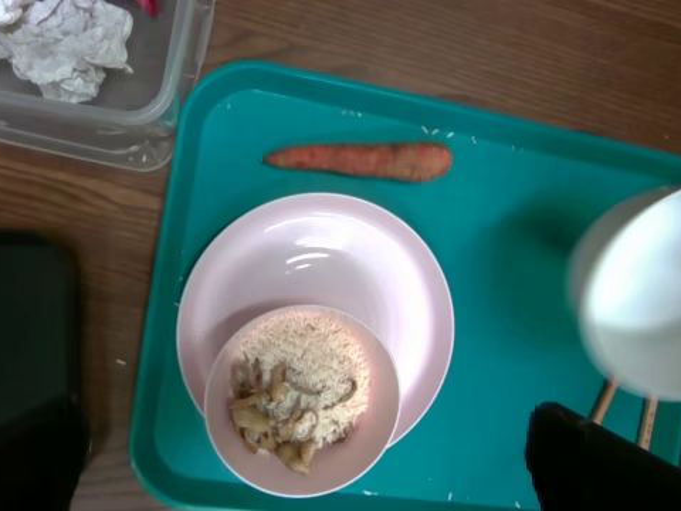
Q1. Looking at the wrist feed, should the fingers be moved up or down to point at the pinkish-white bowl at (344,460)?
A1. down

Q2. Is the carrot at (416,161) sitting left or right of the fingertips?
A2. right

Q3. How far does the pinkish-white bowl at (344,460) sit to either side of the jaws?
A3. right: 2.3 centimetres

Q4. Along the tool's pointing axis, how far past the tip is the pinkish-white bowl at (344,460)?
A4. 14.2 centimetres

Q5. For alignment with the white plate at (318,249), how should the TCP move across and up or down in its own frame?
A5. right: 0.7 centimetres and down: 6.2 centimetres

